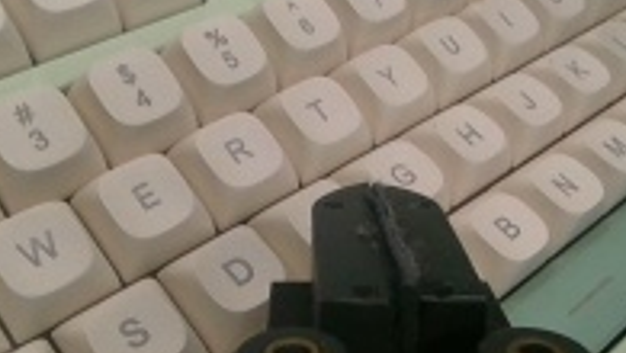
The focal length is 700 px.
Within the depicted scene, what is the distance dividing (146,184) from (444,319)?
0.06 metres

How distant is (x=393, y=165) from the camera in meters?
0.13

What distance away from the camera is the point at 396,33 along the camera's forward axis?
153 mm

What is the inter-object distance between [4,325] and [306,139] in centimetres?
5.9

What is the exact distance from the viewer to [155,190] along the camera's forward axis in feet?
0.37

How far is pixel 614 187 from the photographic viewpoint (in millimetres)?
142

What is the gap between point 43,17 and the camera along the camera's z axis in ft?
0.41

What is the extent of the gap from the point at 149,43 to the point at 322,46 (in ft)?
0.11

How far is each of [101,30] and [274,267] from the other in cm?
5.8

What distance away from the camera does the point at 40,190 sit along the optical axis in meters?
0.11

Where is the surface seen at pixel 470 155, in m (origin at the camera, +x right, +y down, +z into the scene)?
(0.030, -0.004, 0.135)

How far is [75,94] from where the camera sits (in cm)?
12.0

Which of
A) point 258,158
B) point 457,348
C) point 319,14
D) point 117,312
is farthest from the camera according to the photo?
point 319,14

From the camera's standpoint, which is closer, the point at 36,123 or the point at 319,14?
the point at 36,123

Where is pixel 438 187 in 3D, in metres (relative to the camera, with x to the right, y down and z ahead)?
(0.023, 0.002, 0.128)

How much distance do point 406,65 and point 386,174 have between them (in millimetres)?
28

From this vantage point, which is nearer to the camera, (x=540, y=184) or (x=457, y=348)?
(x=457, y=348)

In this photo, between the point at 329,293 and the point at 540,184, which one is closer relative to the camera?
the point at 329,293

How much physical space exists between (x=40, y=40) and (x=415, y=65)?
7.2cm

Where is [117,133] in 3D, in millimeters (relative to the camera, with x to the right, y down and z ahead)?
(-33, -7, 117)

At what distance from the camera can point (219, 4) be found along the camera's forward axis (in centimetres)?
14.7

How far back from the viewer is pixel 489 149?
5.41 inches

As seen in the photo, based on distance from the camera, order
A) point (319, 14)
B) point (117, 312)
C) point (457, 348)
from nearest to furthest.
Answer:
point (457, 348) → point (117, 312) → point (319, 14)
